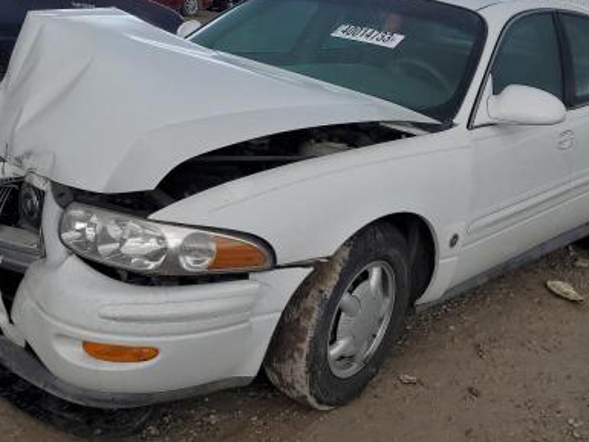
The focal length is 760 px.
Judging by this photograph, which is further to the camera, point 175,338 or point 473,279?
point 473,279

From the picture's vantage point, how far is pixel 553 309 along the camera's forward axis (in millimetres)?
4035

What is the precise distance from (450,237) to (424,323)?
0.73m

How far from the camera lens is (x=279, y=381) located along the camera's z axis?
2.71m

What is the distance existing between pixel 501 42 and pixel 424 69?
0.37 meters

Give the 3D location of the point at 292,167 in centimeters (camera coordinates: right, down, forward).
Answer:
(-1, -17, 248)

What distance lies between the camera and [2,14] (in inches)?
212

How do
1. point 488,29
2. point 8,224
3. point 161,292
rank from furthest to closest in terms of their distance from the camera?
point 488,29 > point 8,224 > point 161,292

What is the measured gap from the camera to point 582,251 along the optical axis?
16.2ft

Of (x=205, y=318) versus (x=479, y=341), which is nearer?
(x=205, y=318)

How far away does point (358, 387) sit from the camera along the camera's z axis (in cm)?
294

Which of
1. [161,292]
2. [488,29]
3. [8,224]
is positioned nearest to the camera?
[161,292]

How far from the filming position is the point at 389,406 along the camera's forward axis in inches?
116

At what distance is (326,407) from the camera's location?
2.81 meters

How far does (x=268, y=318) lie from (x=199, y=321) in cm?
28

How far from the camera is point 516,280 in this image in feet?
14.3

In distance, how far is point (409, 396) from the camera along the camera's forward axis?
3.03 metres

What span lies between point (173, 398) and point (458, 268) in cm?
139

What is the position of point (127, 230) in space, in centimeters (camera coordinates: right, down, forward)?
(-49, 3, 223)

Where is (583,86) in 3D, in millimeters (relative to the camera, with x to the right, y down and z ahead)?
(1491, -697, 4015)

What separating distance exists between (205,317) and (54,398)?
66cm

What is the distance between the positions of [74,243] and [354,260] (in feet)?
3.13

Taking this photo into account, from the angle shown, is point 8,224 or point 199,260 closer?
point 199,260
